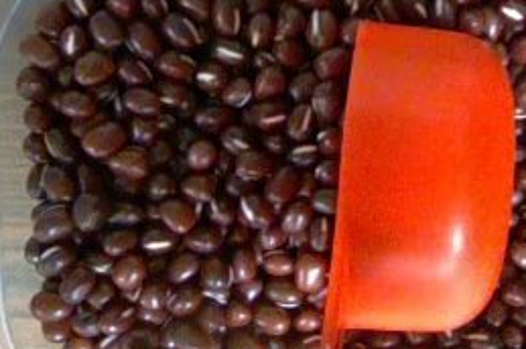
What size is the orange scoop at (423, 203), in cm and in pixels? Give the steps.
Real size ≈ 5.2 cm
Opposite edges: (411, 328), (440, 32)
Size in the image = sqrt((440 - 411)^2 + (328 - 32)^2) = 297 px
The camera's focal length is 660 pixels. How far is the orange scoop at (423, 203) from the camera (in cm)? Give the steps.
Distance from the camera = focal length * real size / size in the image = 660 * 5.2 / 297 = 11.6 cm
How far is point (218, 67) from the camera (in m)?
0.124
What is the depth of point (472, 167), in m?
0.107
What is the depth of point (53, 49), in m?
0.124
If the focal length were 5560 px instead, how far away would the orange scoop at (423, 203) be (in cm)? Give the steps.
Distance from the camera = focal length * real size / size in the image = 5560 * 5.2 / 297 = 97.3 cm
